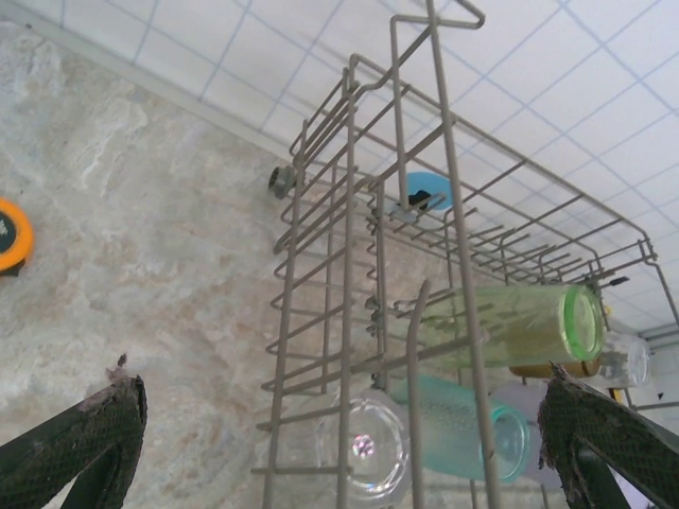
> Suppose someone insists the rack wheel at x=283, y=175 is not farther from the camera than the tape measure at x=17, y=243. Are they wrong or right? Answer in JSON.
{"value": "wrong"}
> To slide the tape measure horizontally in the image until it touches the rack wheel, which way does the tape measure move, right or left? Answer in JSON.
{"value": "right"}
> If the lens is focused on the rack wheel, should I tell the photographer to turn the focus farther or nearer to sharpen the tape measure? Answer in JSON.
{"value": "nearer"}
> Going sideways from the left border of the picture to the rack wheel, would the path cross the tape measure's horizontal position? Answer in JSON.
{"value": "yes"}
